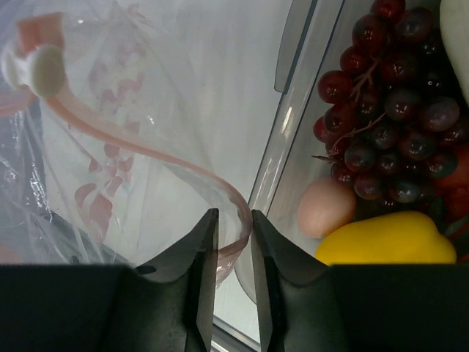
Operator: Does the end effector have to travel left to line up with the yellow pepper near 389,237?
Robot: Nope.
